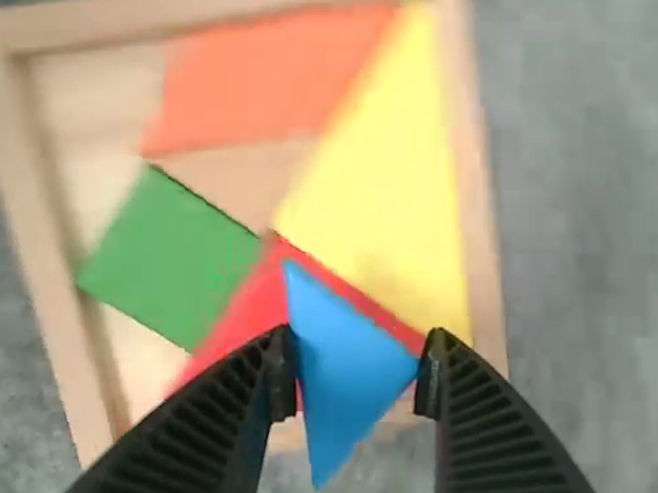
Prompt: What's the camera's distance to the yellow triangle @ (392,201)?
a: 13 in
b: 3 in
c: 6 in
Response: c

Prompt: quick q: the green square @ (168,260) under 20 in from the cam?
a: Yes
b: No
Response: a

Prompt: Based on this photo, what's the distance between the blue triangle @ (339,378) and the green square @ (168,260)?
a: 2 in
b: 1 in
Response: a

Prompt: Give the depth of the blue triangle @ (339,378) relative to the camera.
a: 6 in
b: 10 in
Response: a

Prompt: What's the z-distance of point (587,114) from the camera?
a: 7 in
b: 12 in
Response: a

Prompt: camera distance: point (590,367) less than point (326,136)?
a: No
b: Yes
Response: a

Prompt: Report the depth value at point (27,364).
a: 6 in
b: 13 in
Response: a

